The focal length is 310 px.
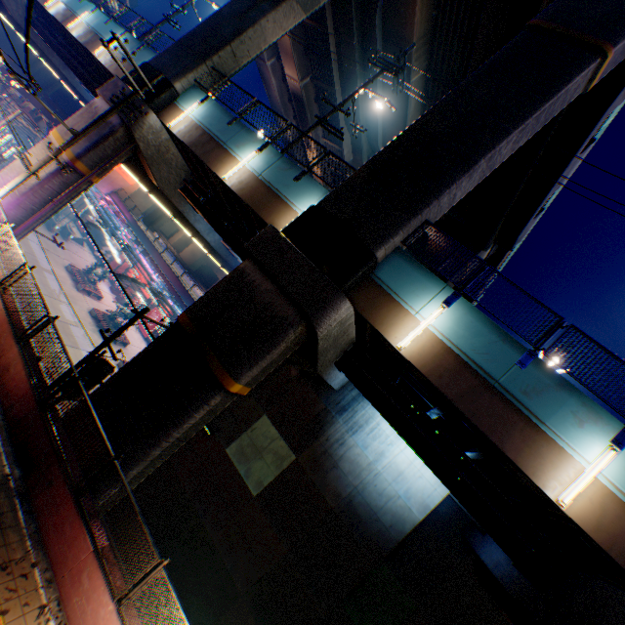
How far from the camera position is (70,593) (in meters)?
6.56

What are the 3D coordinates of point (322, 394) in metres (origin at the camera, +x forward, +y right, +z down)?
(17.97, 0.59, 4.69)

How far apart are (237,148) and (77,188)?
27.8 feet

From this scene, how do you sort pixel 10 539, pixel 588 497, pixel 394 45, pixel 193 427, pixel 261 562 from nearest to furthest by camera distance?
pixel 10 539, pixel 588 497, pixel 193 427, pixel 261 562, pixel 394 45

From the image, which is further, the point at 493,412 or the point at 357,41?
the point at 357,41

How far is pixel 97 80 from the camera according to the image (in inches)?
973

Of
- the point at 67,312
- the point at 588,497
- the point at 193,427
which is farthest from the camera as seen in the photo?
the point at 67,312

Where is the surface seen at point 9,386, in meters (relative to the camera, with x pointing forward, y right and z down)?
(8.77, -8.51, 2.07)

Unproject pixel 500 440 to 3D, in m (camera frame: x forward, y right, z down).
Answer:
(7.96, 4.79, 3.27)

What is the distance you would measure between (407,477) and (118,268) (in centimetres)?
3929

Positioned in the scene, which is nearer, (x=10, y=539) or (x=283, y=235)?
(x=10, y=539)

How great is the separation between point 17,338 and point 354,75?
25.8 metres

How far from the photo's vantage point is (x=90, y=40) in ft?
65.5

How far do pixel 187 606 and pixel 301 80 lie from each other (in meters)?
39.3

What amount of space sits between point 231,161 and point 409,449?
16.2m

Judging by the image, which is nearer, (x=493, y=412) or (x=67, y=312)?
(x=493, y=412)

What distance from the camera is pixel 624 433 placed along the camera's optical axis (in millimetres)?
7457

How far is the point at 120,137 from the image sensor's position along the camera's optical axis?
15.2 metres

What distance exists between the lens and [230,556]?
16.0 meters

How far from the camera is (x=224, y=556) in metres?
16.1

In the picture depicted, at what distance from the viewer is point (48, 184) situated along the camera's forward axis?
14.7 metres

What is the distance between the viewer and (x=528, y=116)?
34.3 ft

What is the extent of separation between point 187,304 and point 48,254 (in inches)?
550
